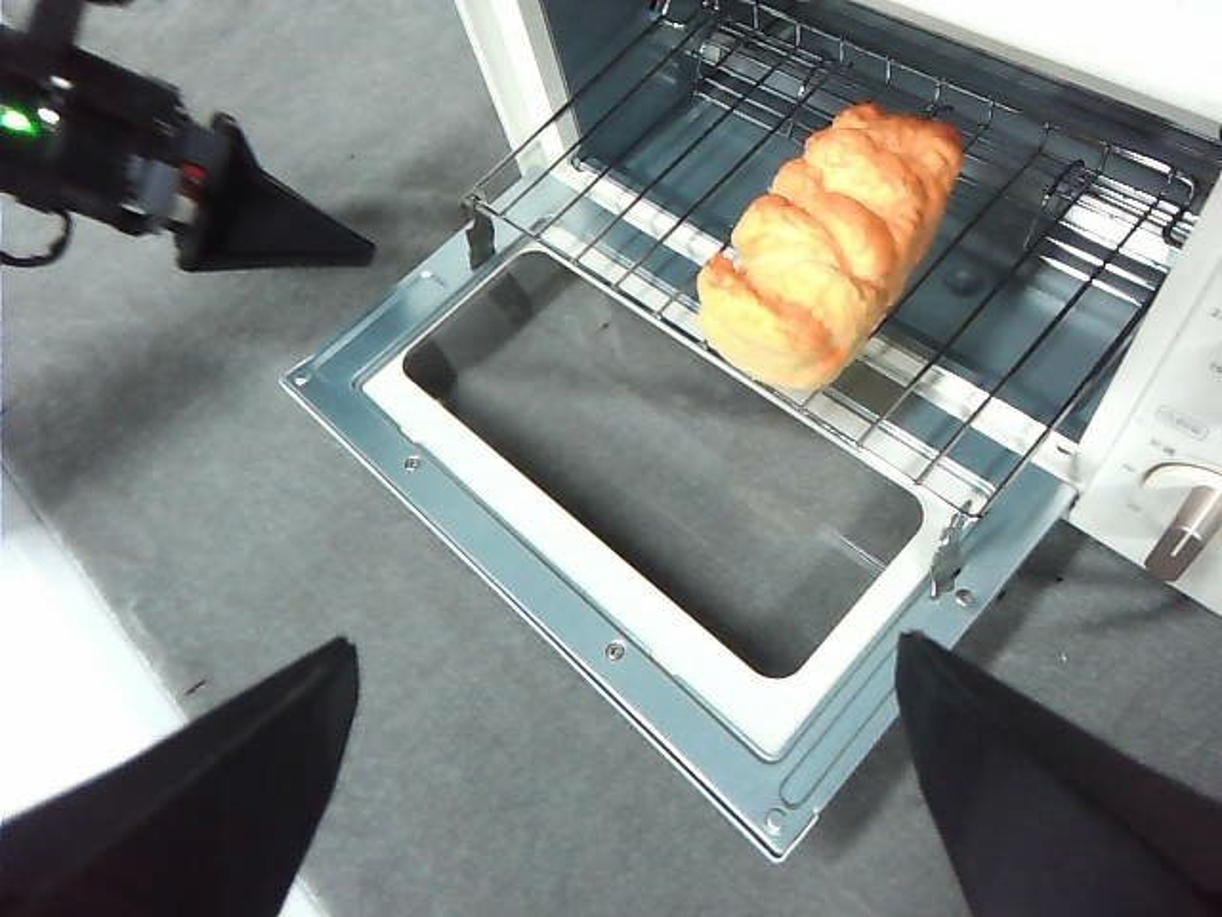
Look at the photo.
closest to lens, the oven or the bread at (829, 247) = bread
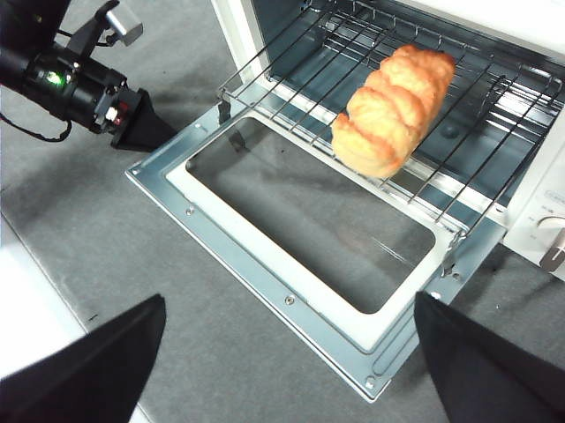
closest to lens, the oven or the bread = bread
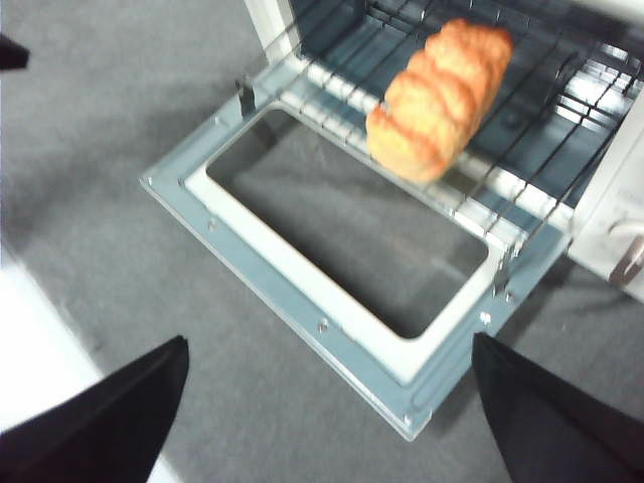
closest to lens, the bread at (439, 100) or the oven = bread
